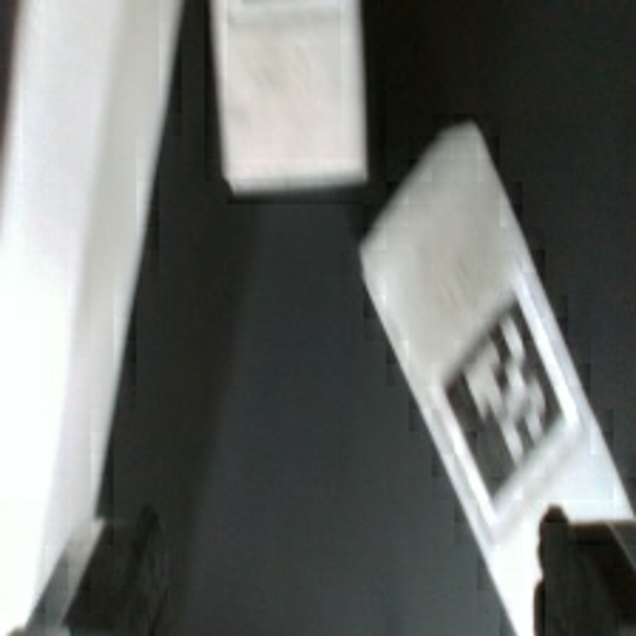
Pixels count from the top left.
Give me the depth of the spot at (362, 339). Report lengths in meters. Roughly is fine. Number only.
0.13
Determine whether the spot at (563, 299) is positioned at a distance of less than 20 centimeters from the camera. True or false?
True.
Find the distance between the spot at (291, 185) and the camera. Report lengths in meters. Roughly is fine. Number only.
0.13
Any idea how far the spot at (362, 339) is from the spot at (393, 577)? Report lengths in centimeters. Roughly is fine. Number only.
4
